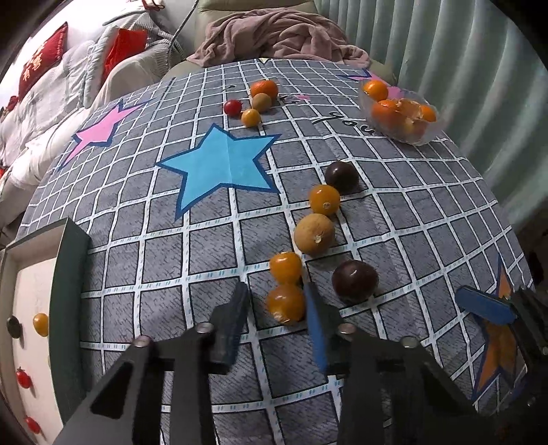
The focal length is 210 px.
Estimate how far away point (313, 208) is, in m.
0.148
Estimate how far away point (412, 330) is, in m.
0.109
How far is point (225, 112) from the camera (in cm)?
22.6
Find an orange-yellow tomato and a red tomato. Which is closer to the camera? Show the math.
Orange-yellow tomato: pixel (286, 266), depth ≈ 12.0 cm
Red tomato: pixel (233, 107), depth ≈ 22.1 cm
Depths: 12.0 < 22.1
Closer to the camera: orange-yellow tomato
